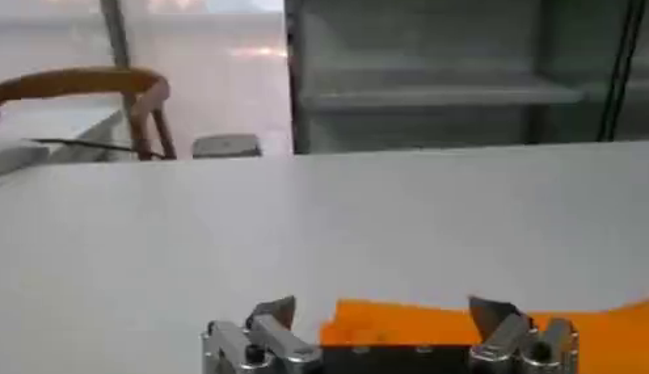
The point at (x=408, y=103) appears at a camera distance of 133 cm.
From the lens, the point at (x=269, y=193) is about 52 cm away.
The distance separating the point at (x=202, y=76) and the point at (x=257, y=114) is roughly 27 cm.
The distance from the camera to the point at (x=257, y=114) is 190 cm.
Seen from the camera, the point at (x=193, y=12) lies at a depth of 175 cm.
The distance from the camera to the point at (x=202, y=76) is 185 cm.
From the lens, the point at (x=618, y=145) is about 64 cm away.
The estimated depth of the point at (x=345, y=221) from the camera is 45 cm.
